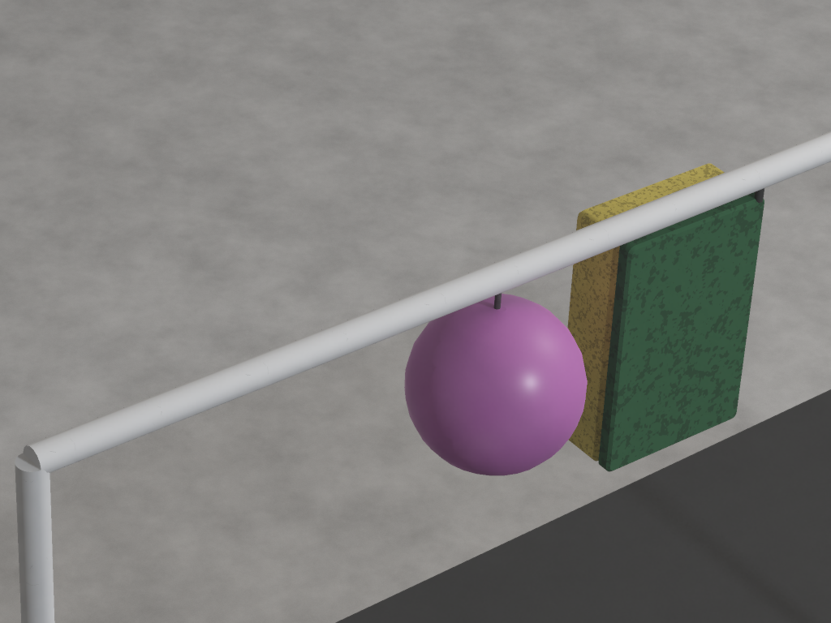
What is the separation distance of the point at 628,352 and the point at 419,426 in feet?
0.280

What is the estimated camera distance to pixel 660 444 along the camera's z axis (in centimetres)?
94.4

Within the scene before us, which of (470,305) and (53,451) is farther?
(470,305)

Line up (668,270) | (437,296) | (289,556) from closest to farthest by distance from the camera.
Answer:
(437,296) < (668,270) < (289,556)

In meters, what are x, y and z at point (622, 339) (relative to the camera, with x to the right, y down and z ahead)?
(0.067, 0.009, 0.904)

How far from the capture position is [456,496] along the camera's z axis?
2.327 meters

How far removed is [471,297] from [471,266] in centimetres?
178.1

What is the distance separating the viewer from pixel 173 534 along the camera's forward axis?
7.440ft

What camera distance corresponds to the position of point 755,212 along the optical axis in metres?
0.914

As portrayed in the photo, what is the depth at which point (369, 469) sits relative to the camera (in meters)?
2.352

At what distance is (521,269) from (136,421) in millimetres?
138

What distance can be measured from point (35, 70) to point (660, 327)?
2.045 meters

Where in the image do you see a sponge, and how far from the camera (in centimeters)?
(663, 324), 91.3 centimeters

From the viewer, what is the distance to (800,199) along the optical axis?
274.5cm

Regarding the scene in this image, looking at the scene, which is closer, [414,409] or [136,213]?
[414,409]

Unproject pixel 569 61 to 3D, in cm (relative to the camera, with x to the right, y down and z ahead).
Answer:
(16.2, -26.4, 295.6)

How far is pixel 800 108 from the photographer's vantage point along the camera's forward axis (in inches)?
114.03

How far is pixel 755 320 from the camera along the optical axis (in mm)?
2566
